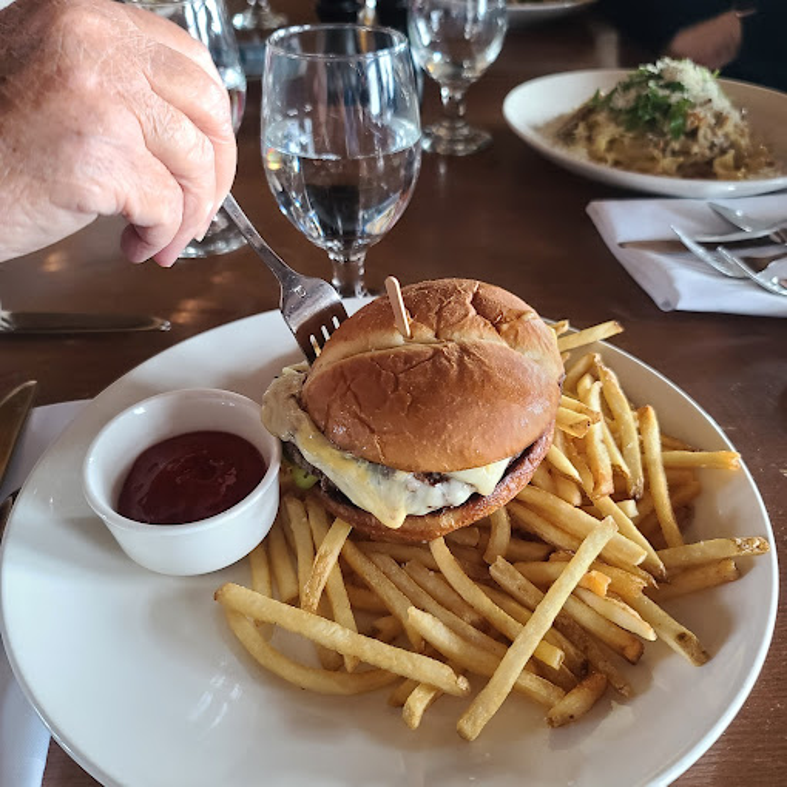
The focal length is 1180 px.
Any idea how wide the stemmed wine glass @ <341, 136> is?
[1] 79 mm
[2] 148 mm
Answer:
[1] 79 mm
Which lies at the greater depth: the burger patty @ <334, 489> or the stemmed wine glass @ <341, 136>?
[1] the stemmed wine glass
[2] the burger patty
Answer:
[1] the stemmed wine glass
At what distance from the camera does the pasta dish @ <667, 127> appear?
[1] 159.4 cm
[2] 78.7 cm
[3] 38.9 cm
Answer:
[2] 78.7 cm
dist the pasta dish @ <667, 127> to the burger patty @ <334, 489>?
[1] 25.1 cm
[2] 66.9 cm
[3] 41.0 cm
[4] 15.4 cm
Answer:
[3] 41.0 cm
